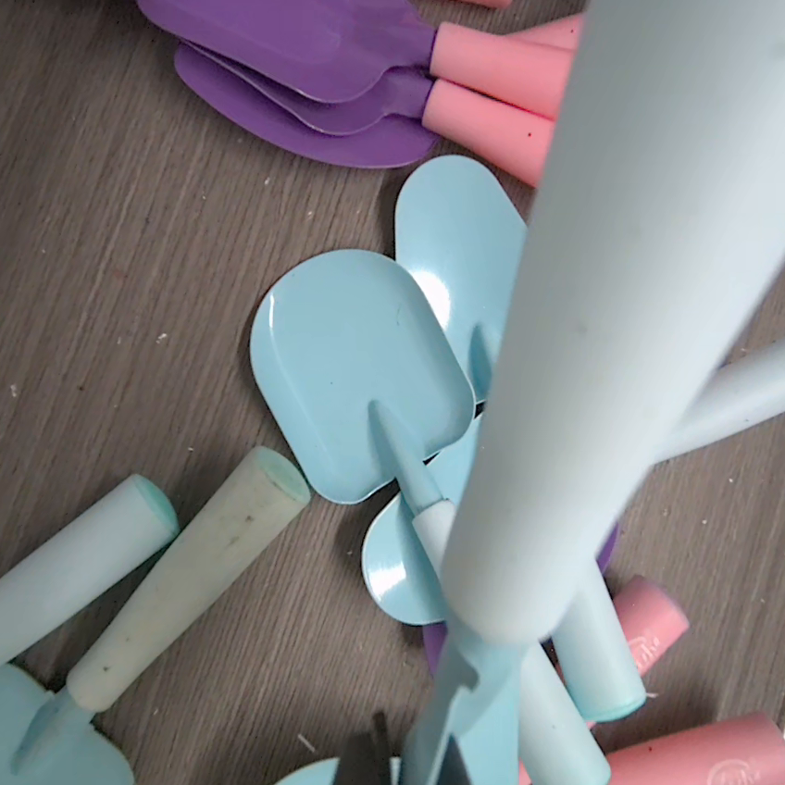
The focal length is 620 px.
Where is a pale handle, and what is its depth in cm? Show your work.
Location: (265, 491)
Edges: (73, 699), (291, 463)
Apparent size = sqrt((291 - 73)^2 + (699 - 463)^2) = 321 px
Actual size: about 10.3 cm
Distance from the camera = focal length * actual size / apparent size = 620 * 10.3 / 321 = 19.9 cm
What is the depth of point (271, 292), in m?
0.234
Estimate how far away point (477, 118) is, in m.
0.236
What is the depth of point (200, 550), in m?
0.201
